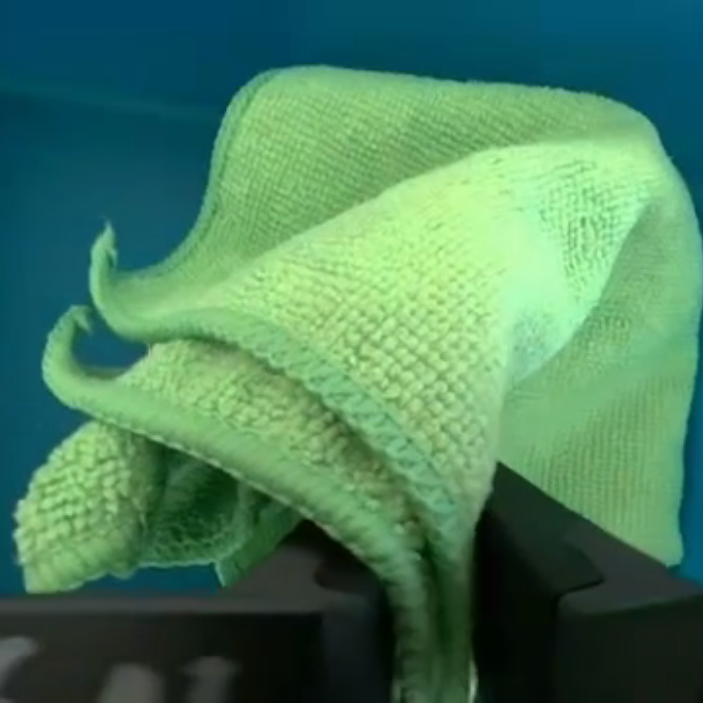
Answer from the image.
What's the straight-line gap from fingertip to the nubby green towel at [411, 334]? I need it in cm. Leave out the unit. 3.5
